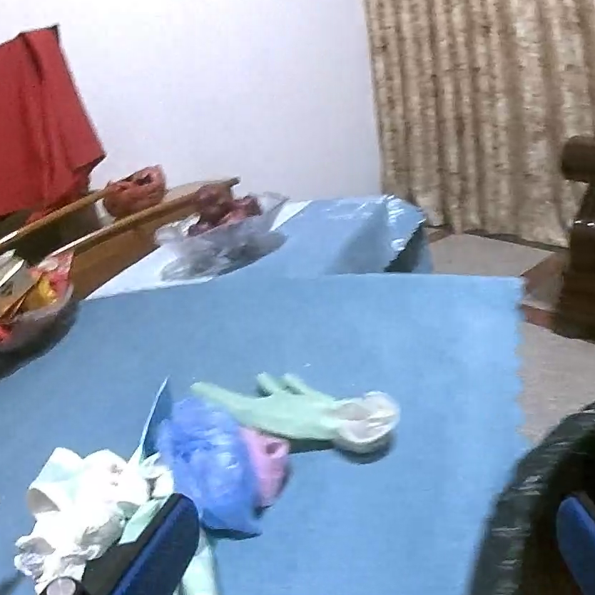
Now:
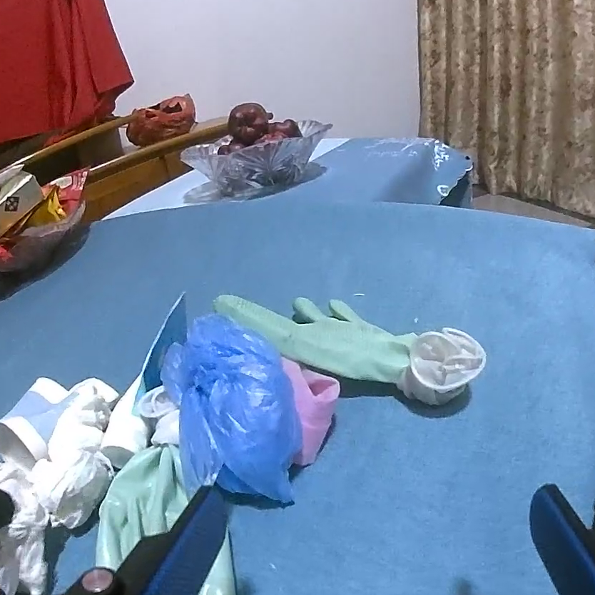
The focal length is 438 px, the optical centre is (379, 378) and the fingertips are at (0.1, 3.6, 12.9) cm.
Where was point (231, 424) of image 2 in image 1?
[208, 479]
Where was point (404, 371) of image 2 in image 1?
[335, 430]
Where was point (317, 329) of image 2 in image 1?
[270, 403]
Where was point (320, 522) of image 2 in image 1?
[278, 545]
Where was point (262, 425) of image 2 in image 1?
[229, 479]
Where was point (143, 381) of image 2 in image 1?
[143, 450]
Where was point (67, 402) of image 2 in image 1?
[86, 469]
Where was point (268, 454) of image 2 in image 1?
[236, 499]
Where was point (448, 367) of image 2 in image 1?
[368, 425]
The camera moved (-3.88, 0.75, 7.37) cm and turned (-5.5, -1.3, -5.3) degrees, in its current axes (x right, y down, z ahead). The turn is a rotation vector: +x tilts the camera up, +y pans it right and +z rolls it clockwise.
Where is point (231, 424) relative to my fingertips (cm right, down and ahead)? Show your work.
In image 1: (208, 479)
Lens distortion: too large to triangulate
Depth by eye ≈ 18.4 cm
Right of the camera ≈ -6.5 cm
Down from the camera ≈ 2.0 cm
Offset = (right, down, depth) - fingertips = (-6.5, 2.0, 18.4) - (0.1, 3.6, 12.9) = (-6.6, -1.6, 5.5) cm
Would closing now pinch that exact spot? no
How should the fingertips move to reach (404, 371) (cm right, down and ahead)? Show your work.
In image 1: (335, 430)
Lens distortion: small
With the camera's turn undone = (335, 430) rotated by (5.5, 1.3, 5.3) degrees = (343, 384)
Parallax in x = 343 - 404 = -61 px
Pixels from centre = 343 - 379 = -36 px
Depth = (focal length · move right - pixels from centre · move ahead) / parallax = (438 · (-3.88) - (-36) · 7.37) / (-61) = (-1699.44 - (-265.32)) / (-61) = -1434.12 / (-61) = 23.5 cm
Right of the camera = (x - centre x) · depth / focal length = (404 - 379) · 23.5 / 438 = 1.3 cm
Down from the camera = (y - centre y) · depth / focal length = (371 - 378) · 23.5 / 438 = -0.4 cm
Offset = (right, down, depth) - fingertips = (1.3, -0.4, 23.5) - (0.1, 3.6, 12.9) = (1.2, -4.0, 10.6) cm
Would closing now pinch that exact spot? no
